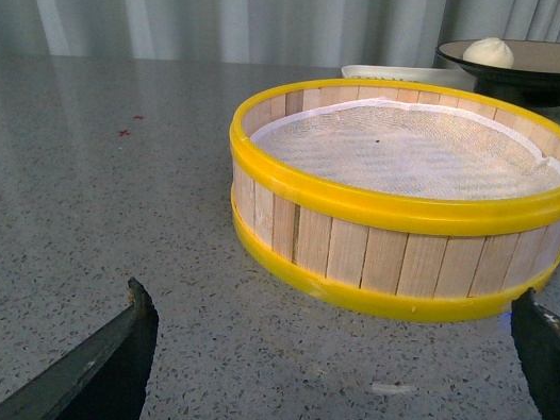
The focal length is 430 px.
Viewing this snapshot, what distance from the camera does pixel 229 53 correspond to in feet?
2.33

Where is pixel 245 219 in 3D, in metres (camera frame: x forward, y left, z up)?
(0.247, 0.020, -0.006)

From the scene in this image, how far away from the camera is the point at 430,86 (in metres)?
0.35

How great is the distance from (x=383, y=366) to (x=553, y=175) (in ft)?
0.58

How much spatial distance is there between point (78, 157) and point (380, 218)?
0.934 feet

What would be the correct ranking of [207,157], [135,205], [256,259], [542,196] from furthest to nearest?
[207,157]
[135,205]
[256,259]
[542,196]

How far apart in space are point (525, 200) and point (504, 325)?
6.6 centimetres

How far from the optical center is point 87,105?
1.607 ft

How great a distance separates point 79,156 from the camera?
366 millimetres

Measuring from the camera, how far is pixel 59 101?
502 mm

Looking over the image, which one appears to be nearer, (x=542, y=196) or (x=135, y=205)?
(x=542, y=196)

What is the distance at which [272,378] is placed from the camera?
0.18 m

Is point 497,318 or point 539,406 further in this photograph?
point 497,318

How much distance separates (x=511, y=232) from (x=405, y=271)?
50 mm

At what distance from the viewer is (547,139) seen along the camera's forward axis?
0.28 metres

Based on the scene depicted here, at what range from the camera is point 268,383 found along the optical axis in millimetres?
174

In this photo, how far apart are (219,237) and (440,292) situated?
5.28 inches

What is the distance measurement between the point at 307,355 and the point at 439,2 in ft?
2.19

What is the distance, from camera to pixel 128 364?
3.27 inches

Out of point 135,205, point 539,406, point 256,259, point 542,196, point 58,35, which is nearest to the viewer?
point 539,406

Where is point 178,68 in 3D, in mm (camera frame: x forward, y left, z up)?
(681, 160, 223)

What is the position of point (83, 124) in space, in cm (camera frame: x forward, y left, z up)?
(43.3, 19.7, 8.5)

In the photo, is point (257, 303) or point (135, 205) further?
point (135, 205)
